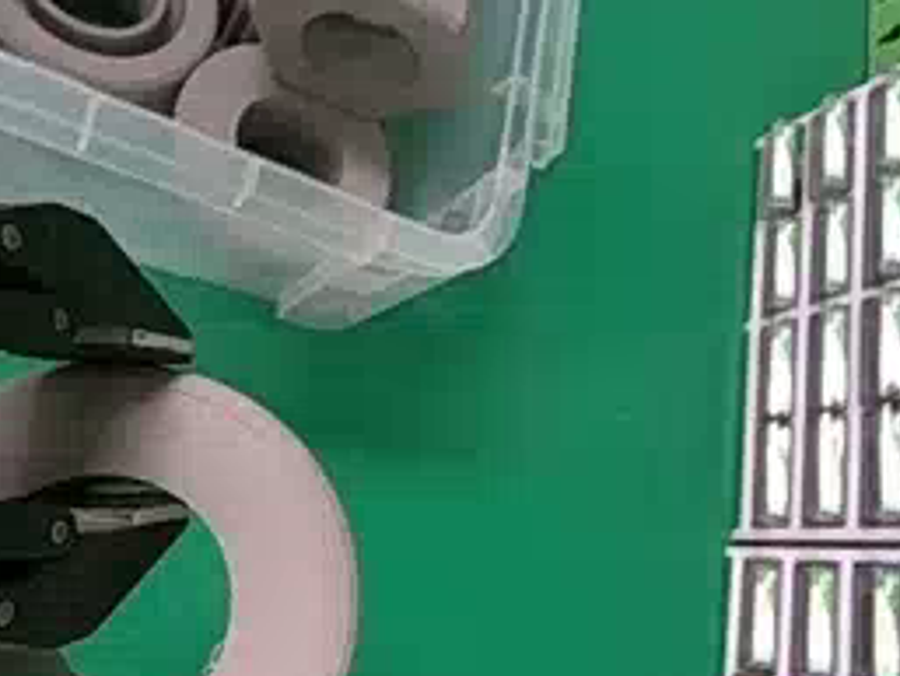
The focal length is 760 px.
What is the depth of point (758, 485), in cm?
54.2
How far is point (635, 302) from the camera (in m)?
0.529
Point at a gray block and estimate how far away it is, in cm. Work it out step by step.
Location: (372, 54)
Edges: (271, 59), (471, 59)
Apparent size = 471 − 271 = 200 px
Real size ≈ 8.7 cm
Distance from the camera = focal length × real size ÷ apparent size = 760 × 8.7 ÷ 200 = 33.1 cm
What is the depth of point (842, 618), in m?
0.458
